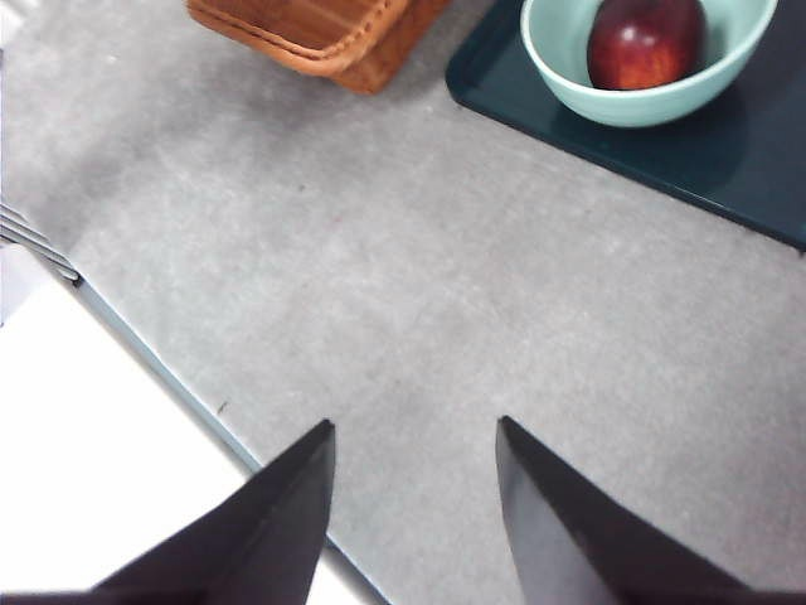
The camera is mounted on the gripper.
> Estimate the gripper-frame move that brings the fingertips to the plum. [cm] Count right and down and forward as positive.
[11.3, -8.9, 20.4]
